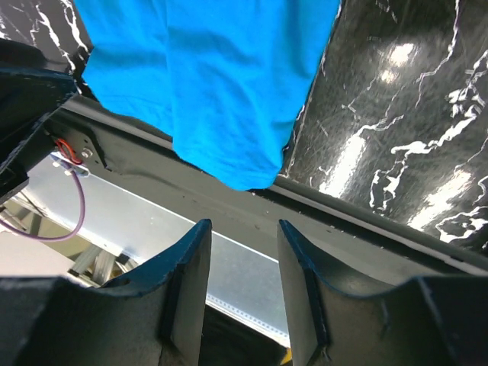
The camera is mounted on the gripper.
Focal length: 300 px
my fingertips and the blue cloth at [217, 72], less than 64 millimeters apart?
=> No.
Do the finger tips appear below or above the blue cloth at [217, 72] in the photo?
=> Below.
